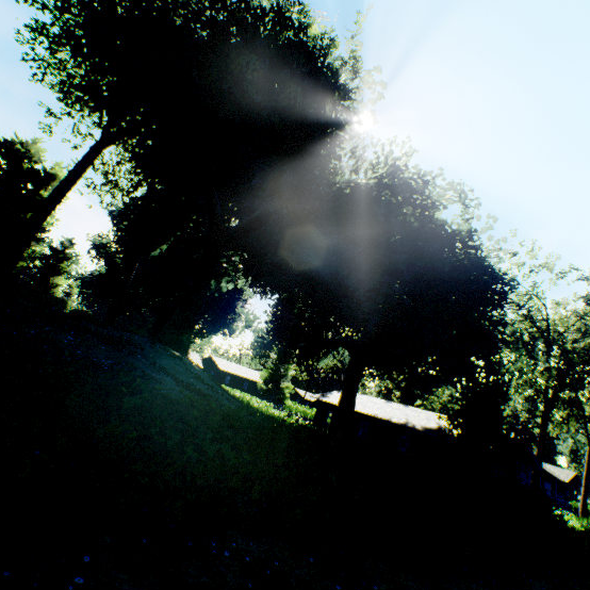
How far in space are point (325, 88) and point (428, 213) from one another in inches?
433

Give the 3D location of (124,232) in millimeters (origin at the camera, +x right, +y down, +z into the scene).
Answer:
(-27640, -10069, 53964)

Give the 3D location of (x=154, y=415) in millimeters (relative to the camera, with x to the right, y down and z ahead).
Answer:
(-2266, 1947, 5528)

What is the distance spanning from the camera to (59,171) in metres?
43.9

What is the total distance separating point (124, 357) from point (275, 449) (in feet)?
27.5

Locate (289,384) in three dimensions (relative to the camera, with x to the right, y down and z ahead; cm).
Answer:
(-145, 2088, 8023)

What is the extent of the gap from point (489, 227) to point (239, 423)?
109ft

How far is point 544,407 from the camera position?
1480 inches

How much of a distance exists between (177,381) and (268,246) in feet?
48.7

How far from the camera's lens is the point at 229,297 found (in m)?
54.3

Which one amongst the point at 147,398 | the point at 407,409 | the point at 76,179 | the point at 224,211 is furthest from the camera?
the point at 407,409

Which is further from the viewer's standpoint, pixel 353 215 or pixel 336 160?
pixel 353 215

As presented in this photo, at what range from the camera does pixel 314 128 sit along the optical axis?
20.4m

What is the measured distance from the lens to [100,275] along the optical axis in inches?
2191

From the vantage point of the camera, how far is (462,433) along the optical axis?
18601 millimetres

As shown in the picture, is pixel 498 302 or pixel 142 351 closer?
pixel 142 351

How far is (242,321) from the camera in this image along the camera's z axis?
55.9 m

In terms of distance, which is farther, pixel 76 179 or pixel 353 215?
pixel 353 215

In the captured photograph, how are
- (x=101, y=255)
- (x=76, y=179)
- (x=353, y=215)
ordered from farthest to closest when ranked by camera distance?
(x=101, y=255) → (x=353, y=215) → (x=76, y=179)

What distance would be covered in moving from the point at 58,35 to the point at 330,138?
14.1 meters

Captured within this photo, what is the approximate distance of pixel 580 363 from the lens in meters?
34.6

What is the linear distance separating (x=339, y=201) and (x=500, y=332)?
53.6ft

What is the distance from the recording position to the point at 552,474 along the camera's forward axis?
6661 centimetres
